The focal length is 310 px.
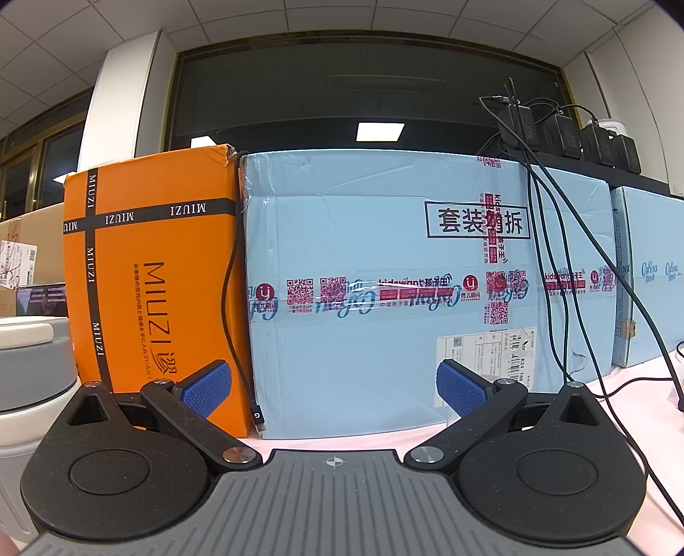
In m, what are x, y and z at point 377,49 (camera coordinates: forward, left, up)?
(2.104, -0.377, 1.960)

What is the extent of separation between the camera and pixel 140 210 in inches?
10.78

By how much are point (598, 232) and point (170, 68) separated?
2.720 meters

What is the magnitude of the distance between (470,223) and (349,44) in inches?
100.15

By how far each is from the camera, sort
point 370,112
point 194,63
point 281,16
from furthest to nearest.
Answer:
point 370,112
point 194,63
point 281,16

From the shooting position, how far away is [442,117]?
3187 mm

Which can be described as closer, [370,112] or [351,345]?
[351,345]

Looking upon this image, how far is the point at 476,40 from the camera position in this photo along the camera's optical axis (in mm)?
1841

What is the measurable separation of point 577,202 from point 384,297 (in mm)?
293

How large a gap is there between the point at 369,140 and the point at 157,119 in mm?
2457

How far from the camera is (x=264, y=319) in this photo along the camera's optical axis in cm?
29.5

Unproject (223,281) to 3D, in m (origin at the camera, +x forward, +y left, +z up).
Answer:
(0.289, 0.102, 0.005)

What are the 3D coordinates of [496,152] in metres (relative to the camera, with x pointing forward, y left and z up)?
(0.353, -0.217, 0.176)

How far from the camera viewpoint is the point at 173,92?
6.336ft

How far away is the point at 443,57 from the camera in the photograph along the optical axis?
2115mm

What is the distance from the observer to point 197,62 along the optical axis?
200.0 centimetres

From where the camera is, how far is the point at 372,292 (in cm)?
30.4

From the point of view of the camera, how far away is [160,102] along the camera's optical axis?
178.7 centimetres

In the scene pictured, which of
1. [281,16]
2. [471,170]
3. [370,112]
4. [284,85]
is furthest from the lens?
[370,112]

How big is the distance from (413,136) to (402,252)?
3.635 m

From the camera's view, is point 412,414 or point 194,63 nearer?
point 412,414

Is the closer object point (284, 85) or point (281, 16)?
point (281, 16)

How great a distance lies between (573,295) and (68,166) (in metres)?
3.615
